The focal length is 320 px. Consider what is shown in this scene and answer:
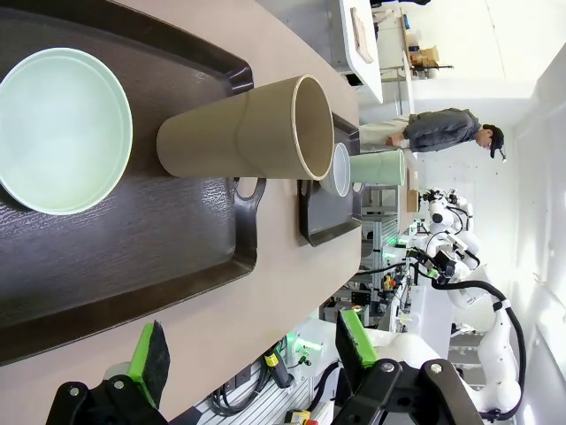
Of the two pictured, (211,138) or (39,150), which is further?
(211,138)

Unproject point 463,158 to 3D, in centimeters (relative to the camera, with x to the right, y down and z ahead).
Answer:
(320.2, -102.5, 478.7)

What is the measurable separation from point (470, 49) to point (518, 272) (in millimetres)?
3735

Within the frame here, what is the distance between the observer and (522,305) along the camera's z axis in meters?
3.762

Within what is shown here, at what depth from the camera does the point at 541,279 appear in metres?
3.092

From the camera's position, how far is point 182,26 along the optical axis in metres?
0.329

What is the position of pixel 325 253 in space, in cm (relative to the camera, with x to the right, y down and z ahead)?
(11.3, 8.1, 74.1)

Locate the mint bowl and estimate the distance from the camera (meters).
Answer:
(62, 128), 0.206 meters

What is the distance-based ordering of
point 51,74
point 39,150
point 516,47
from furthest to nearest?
point 516,47
point 39,150
point 51,74

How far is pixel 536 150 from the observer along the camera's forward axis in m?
3.332

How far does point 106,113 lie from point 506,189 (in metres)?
5.779

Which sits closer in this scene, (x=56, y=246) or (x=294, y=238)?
(x=56, y=246)

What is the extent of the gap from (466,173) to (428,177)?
69.9 centimetres

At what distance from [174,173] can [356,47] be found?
1.036m

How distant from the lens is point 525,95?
303.1 cm

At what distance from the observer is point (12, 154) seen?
16.9 centimetres

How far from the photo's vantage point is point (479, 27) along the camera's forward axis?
3.921 meters

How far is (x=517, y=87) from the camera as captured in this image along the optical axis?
307.7 cm
